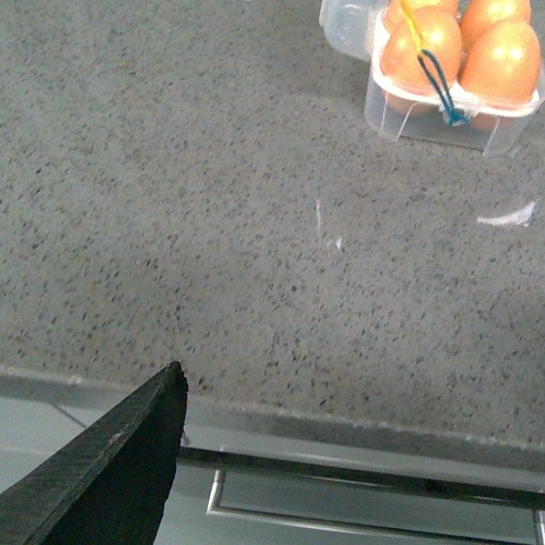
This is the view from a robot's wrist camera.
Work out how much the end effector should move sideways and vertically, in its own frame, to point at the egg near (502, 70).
3.3 inches right / 1.8 inches up
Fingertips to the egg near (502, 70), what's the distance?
around 8.1 inches
